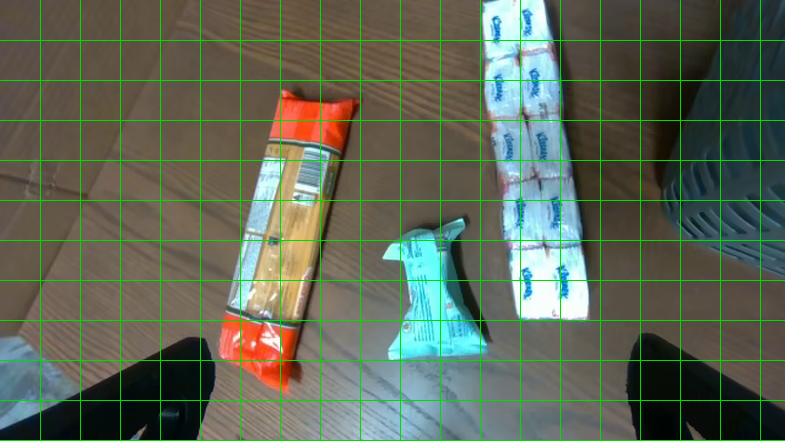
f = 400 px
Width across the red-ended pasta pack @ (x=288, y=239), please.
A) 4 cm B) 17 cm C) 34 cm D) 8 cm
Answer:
D)
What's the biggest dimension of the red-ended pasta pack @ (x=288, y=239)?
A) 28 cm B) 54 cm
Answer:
A)
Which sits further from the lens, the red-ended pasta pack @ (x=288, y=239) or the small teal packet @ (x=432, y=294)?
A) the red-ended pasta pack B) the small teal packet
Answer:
A)
